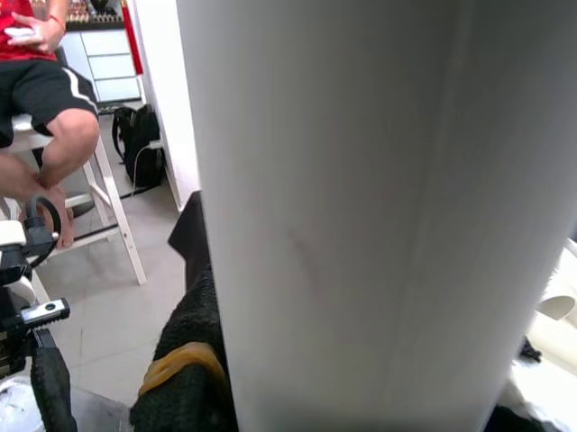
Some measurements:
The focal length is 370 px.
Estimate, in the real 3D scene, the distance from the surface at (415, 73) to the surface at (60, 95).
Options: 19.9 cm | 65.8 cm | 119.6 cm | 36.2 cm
119.6 cm
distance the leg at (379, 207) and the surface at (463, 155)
1.2 cm
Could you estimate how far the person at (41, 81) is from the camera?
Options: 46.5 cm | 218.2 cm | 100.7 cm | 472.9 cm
100.7 cm
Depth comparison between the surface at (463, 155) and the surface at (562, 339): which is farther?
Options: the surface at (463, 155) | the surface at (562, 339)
the surface at (562, 339)
